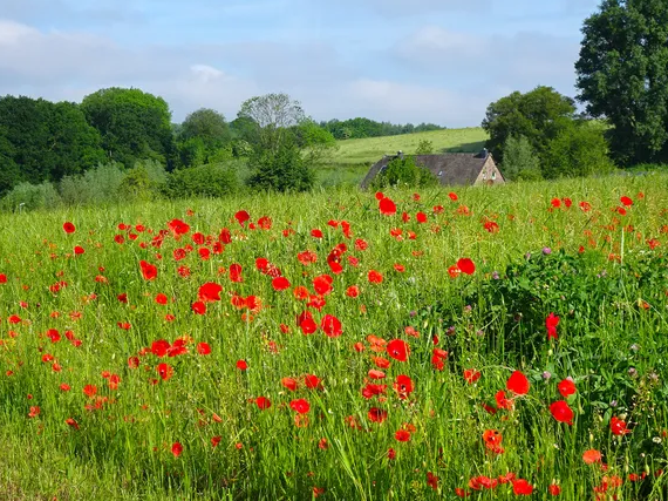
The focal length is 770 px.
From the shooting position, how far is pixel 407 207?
7.17 metres

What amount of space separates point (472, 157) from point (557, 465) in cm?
6208

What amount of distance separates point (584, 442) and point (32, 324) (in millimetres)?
3505

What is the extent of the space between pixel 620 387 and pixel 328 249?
306 centimetres

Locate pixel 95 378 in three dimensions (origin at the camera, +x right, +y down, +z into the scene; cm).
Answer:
(-120, 64, 387)

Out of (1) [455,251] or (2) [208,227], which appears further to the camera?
(2) [208,227]

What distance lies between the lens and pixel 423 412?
8.80 ft

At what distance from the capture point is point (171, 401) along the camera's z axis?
3.42m

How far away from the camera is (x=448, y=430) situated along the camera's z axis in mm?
2646

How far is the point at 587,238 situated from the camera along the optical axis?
5470 mm

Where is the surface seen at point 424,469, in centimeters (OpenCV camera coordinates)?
(30, 72, 250)

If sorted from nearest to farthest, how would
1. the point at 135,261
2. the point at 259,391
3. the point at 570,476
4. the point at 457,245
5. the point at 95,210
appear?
the point at 570,476 < the point at 259,391 < the point at 457,245 < the point at 135,261 < the point at 95,210

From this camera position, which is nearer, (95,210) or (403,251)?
(403,251)

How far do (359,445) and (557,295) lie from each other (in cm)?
127

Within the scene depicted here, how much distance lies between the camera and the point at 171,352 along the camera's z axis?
3.14 meters

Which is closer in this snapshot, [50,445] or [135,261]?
[50,445]

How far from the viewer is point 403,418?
8.78 feet

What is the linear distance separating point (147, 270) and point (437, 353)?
1.95m

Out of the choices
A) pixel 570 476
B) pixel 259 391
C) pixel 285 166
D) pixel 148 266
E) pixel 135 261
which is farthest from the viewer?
pixel 285 166

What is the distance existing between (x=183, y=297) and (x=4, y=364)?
1.12 metres

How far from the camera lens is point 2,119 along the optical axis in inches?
2596

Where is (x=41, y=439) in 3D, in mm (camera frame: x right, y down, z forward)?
(-1295, 836, 3417)

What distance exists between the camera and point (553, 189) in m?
9.51
